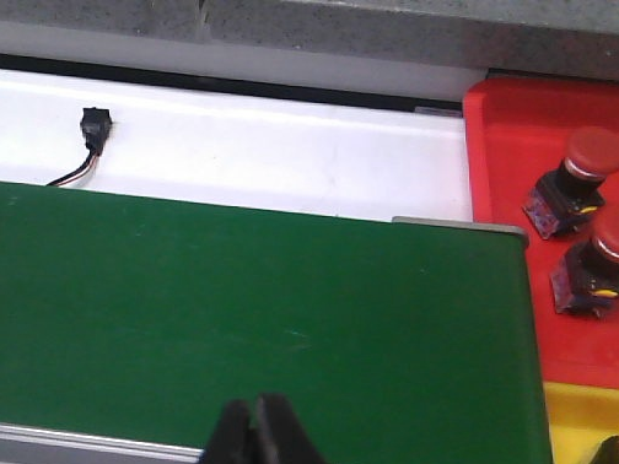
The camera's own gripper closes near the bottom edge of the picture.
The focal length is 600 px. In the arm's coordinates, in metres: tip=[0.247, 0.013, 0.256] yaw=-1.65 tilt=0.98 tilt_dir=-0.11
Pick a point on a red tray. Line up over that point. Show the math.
Red tray: at (501, 160)
Spot straight below the gripper: below the image
Error right in the image ≈ 0.199 m
Error up in the image ≈ 0.309 m
Image right, in the arm's axes = (cos(yaw), sin(yaw)) = (cos(-1.65), sin(-1.65)) = (-0.079, -0.997)
Image up, in the arm's axes = (-sin(yaw), cos(yaw)) = (0.997, -0.079)
Move = error right × image right + error up × image up = 0.199 × (-0.079, -0.997) + 0.309 × (0.997, -0.079) = (0.292, -0.223) m
Target = tip + move = (0.247, 0.013) + (0.292, -0.223) = (0.539, -0.210) m
Length of the move = √(0.292² + (-0.223)²) = 0.367 m
Lined up to begin with (within 0.02 m)? 0.367 ≥ 0.02, so no
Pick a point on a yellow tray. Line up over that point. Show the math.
Yellow tray: at (572, 424)
Spot straight below the gripper: below the image
Error right in the image ≈ 0.190 m
Error up in the image ≈ 0.096 m
Image right, in the arm's axes = (cos(yaw), sin(yaw)) = (cos(-1.65), sin(-1.65)) = (-0.079, -0.997)
Image up, in the arm's axes = (-sin(yaw), cos(yaw)) = (0.997, -0.079)
Move = error right × image right + error up × image up = 0.190 × (-0.079, -0.997) + 0.096 × (0.997, -0.079) = (0.081, -0.197) m
Target = tip + move = (0.247, 0.013) + (0.081, -0.197) = (0.328, -0.184) m
Length of the move = √(0.081² + (-0.197)²) = 0.213 m
Lined up to begin with (within 0.02 m)? 0.213 ≥ 0.02, so no
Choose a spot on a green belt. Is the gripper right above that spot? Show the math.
Green belt: at (192, 319)
Spot straight below the gripper: below the image
Error right in the image ≈ -0.029 m
Error up in the image ≈ 0.129 m
Image right, in the arm's axes = (cos(yaw), sin(yaw)) = (cos(-1.65), sin(-1.65)) = (-0.079, -0.997)
Image up, in the arm's axes = (-sin(yaw), cos(yaw)) = (0.997, -0.079)
Move = error right × image right + error up × image up = -0.029 × (-0.079, -0.997) + 0.129 × (0.997, -0.079) = (0.131, 0.019) m
Target = tip + move = (0.247, 0.013) + (0.131, 0.019) = (0.378, 0.032) m
Length of the move = √(0.131² + 0.019²) = 0.132 m
Lined up (within 0.02 m)? 0.132 ≥ 0.02, so no
